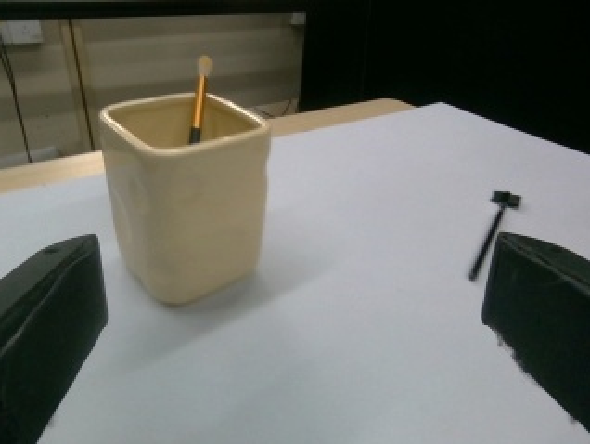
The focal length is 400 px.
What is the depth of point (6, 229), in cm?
31.9
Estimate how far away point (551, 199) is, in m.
0.409
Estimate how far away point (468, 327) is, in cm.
26.1
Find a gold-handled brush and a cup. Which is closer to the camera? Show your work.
Gold-handled brush: pixel (197, 97), depth ~ 26.7 cm
Cup: pixel (188, 197), depth ~ 21.2 cm
Comparison: 21.2 < 26.7
Closer: cup
